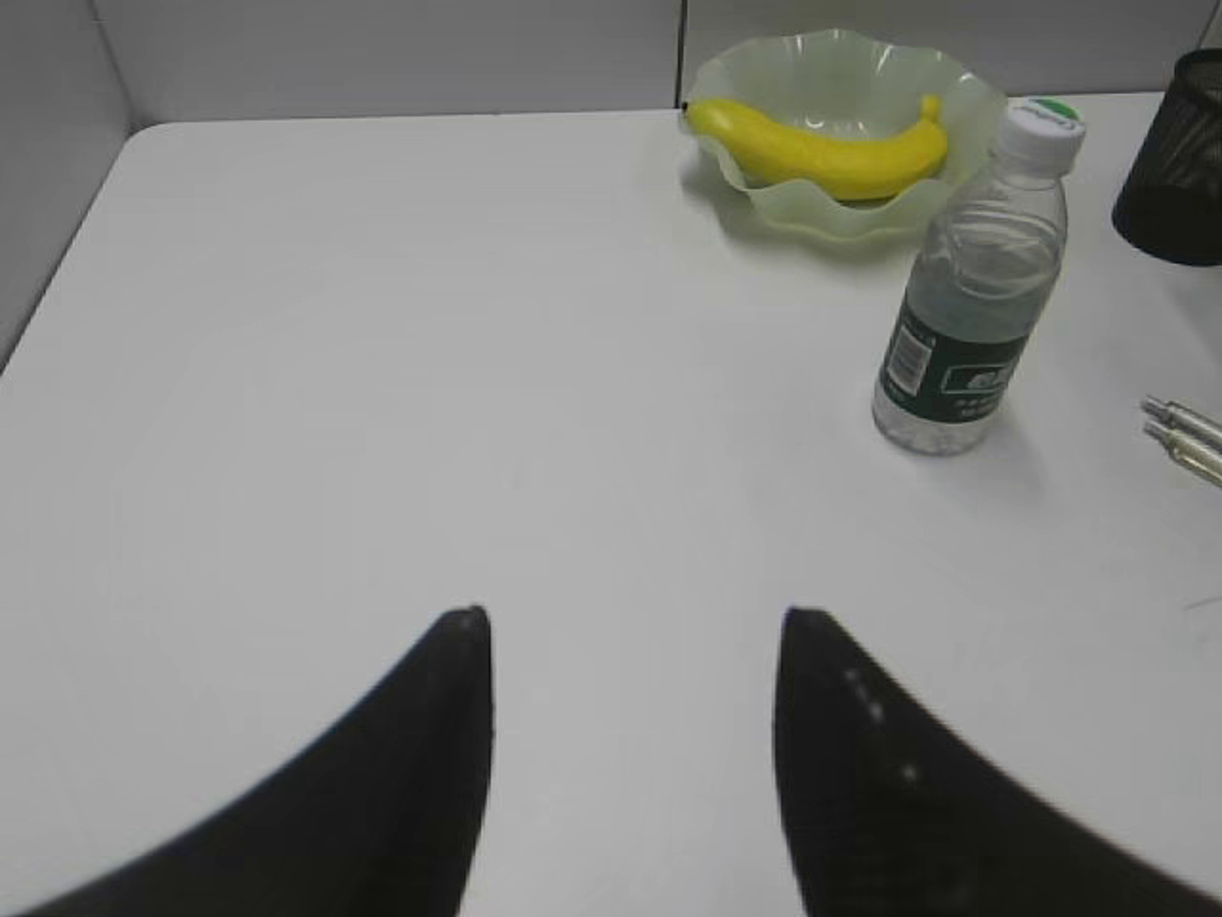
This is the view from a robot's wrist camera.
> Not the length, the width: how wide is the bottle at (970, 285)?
Width-wise, the bottle at (970, 285) comes in at 5.6 centimetres.
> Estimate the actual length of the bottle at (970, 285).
Tip to tip, the bottle at (970, 285) measures about 17.0 centimetres.
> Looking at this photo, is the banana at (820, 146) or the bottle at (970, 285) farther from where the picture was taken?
Of the banana at (820, 146) and the bottle at (970, 285), the more distant from the viewpoint is the banana.
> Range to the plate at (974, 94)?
Measured from the camera, the plate at (974, 94) is 63.2 centimetres away.
